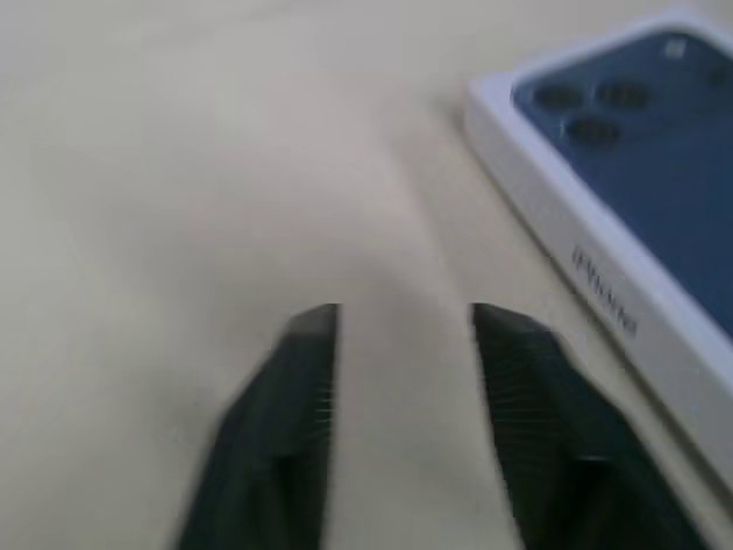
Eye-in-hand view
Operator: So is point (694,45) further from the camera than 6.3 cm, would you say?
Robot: Yes
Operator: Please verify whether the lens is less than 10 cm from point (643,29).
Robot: No
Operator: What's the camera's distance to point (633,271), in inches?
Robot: About 4.4 in
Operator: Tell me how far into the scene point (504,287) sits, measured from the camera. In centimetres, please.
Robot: About 13.9 cm
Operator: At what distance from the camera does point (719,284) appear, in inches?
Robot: About 4.1 in
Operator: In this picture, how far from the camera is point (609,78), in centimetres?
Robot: About 14.7 cm
